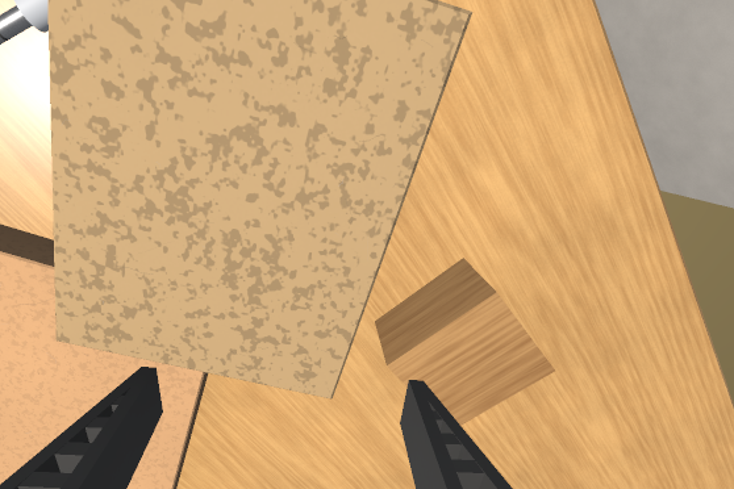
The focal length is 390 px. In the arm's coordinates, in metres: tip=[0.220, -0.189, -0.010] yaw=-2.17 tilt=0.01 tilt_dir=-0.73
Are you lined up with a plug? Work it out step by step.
Plug: pixel (9, 21)
Spot straight below the gripper: (295, 289)
Offset right in the picture ≈ -0.100 m
Offset up in the picture ≈ 0.098 m
Picture right, in the arm's axes = (cos(yaw), sin(yaw)) = (cos(-2.17), sin(-2.17)) = (-0.564, -0.826)
Picture up, in the arm's axes = (-sin(yaw), cos(yaw)) = (0.826, -0.564)
Move = offset right × picture right + offset up × picture up = -0.100 × (-0.564, -0.826) + 0.098 × (0.826, -0.564) = (0.137, 0.027) m
New position = tip + move = (0.220, -0.189) + (0.137, 0.027) = (0.357, -0.162) m
Length of the move = √(0.137² + 0.027²) = 0.140 m
Lined up (within 0.02 m)? 0.140 ≥ 0.02, so no
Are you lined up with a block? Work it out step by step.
Block: pixel (461, 343)
Spot straight below the gripper: (295, 289)
Offset right in the picture ≈ 0.068 m
Offset up in the picture ≈ -0.002 m
Picture right, in the arm's axes = (cos(yaw), sin(yaw)) = (cos(-2.17), sin(-2.17)) = (-0.564, -0.826)
Picture up, in the arm's axes = (-sin(yaw), cos(yaw)) = (0.826, -0.564)
Move = offset right × picture right + offset up × picture up = 0.068 × (-0.564, -0.826) + (-0.002) × (0.826, -0.564) = (-0.040, -0.055) m
New position = tip + move = (0.220, -0.189) + (-0.040, -0.055) = (0.180, -0.244) m
Length of the move = √((-0.040)² + (-0.055)²) = 0.068 m
Lined up (within 0.02 m)? 0.068 ≥ 0.02, so no
